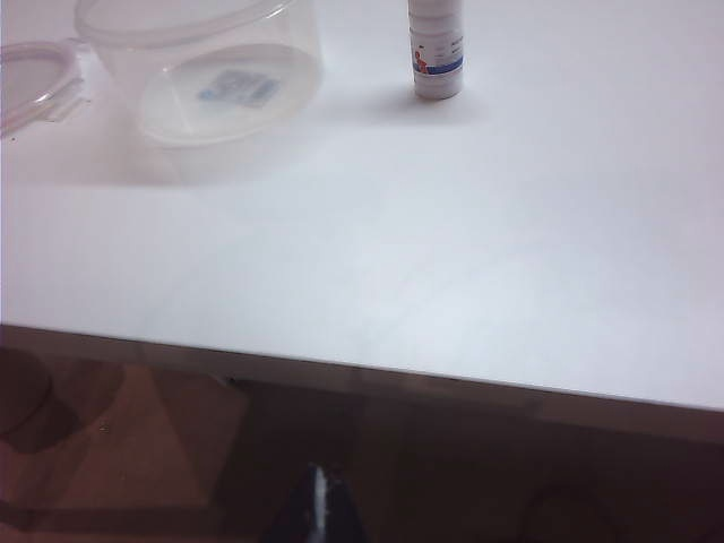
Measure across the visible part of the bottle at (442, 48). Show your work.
Actual size ~ 3.1 cm
Edge pixels: (412, 50), (462, 48)
Size in pixels = sqrt((462 - 412)**2 + (50 - 48)**2) = 50 px
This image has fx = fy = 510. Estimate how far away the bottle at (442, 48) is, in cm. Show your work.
Depth = focal length * actual size / size in pixels = 510 * 3.1 / 50 = 31.6 cm
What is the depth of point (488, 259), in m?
0.242
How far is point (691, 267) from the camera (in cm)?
22.3
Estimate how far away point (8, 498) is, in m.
0.968
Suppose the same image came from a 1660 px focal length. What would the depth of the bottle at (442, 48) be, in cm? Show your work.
Depth = focal length * actual size / size in pixels = 1660 * 3.1 / 50 = 102.9 cm
